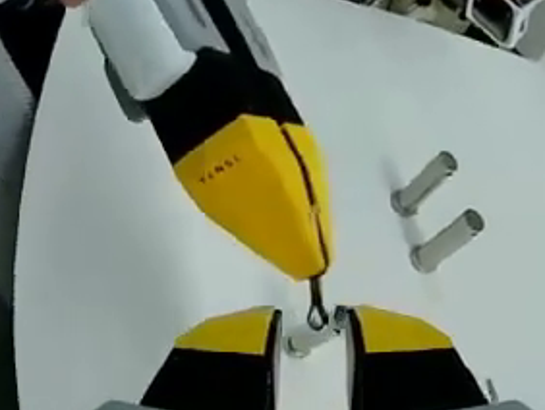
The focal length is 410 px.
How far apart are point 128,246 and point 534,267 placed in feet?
1.235

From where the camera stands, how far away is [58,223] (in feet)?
0.762

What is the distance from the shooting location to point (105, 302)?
220 millimetres

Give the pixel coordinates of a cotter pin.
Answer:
[310, 331]

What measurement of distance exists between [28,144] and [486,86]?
592 mm

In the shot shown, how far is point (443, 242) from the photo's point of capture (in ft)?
0.935

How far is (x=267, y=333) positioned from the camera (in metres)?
0.100

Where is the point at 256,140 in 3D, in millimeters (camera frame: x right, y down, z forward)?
(-4, -16, 98)

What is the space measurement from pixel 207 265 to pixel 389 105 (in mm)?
272

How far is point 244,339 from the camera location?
9.7cm

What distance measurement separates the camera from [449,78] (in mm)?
505

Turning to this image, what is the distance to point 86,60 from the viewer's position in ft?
0.997

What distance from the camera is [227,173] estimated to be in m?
0.102

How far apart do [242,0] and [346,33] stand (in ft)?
1.173

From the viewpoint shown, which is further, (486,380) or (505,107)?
(505,107)

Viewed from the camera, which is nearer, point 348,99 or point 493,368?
point 493,368

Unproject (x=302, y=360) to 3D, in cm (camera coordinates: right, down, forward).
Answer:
(1.7, 9.8, 24.3)

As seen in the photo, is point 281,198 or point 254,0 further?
point 254,0
